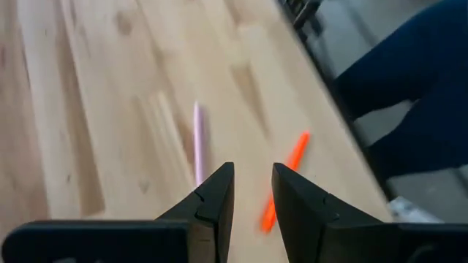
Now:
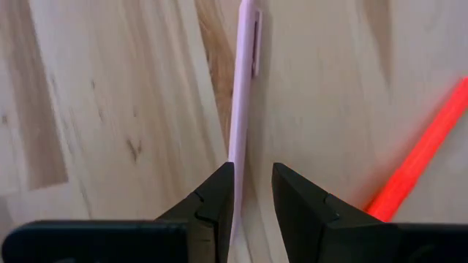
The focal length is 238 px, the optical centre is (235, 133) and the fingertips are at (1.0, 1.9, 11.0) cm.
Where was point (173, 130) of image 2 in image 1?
[165, 175]
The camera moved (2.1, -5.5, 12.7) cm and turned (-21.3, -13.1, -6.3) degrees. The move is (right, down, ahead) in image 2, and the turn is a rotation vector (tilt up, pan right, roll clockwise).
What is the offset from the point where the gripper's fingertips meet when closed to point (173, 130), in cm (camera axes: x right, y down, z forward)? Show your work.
In image 1: (165, 175)
Lens distortion: small
Corrected for the turn = (165, 175) rotated by (21.3, 13.1, 6.3) degrees = (222, 81)
Parallax in x = 222 - 173 = 49 px
Pixels from centre = 222 - 235 = -13 px
Depth = (focal length · move right - pixels from centre · move ahead) / parallax = (238 · 2.1 - (-13) · 12.7) / 49 = (499.8 - (-165.1)) / 49 = 664.9 / 49 = 13.6 cm
Right of the camera = (x - centre x) · depth / focal length = (173 - 235) · 13.6 / 238 = -3.5 cm
Down from the camera = (y - centre y) · depth / focal length = (130 - 133) · 13.6 / 238 = -0.2 cm
From the fingertips = (right, down, depth) - fingertips = (-3.5, -0.2, 13.6) - (1.0, 1.9, 11.0) = (-4.5, -2.1, 2.6) cm
Between the fingers? no
